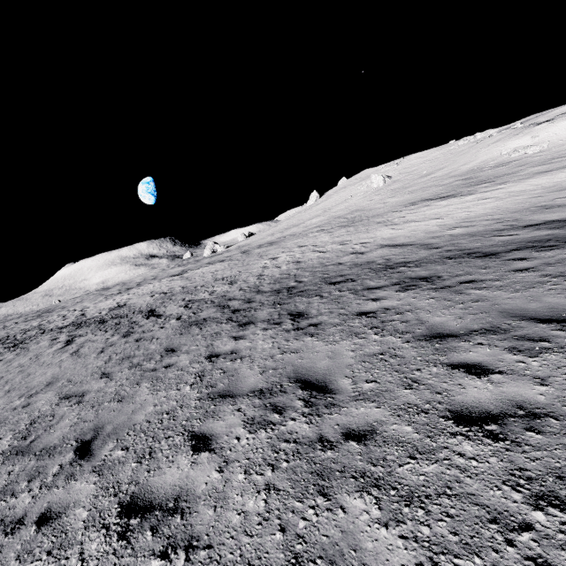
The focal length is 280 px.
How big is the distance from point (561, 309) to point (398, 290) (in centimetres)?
370

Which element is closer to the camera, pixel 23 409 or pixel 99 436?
pixel 99 436

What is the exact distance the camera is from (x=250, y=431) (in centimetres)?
414

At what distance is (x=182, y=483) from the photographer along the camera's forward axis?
3557 millimetres

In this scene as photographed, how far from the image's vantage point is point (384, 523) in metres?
2.47

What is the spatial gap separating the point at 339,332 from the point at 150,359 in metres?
5.82

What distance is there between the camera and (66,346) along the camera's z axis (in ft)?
47.6

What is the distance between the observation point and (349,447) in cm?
336

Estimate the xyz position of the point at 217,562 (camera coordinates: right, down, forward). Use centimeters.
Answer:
(-59, 252, 255)

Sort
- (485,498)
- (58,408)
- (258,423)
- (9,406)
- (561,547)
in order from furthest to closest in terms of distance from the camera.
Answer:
(9,406), (58,408), (258,423), (485,498), (561,547)

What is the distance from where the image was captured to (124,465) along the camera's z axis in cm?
420

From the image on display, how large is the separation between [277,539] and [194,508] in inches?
43.3

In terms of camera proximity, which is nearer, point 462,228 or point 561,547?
point 561,547

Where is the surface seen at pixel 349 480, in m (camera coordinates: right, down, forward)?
(0.70, 2.06, 2.95)

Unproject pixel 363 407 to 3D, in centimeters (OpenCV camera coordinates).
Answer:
(112, 174, 396)

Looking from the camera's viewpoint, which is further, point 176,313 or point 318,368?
point 176,313

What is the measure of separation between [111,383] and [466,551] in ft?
26.7

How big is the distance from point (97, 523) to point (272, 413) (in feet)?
7.95

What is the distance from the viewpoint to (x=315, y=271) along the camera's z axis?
48.6 ft

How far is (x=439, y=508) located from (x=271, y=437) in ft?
6.90

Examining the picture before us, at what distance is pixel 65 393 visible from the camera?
7914 mm

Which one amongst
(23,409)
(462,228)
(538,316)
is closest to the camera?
(538,316)

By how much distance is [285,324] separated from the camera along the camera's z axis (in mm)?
8273
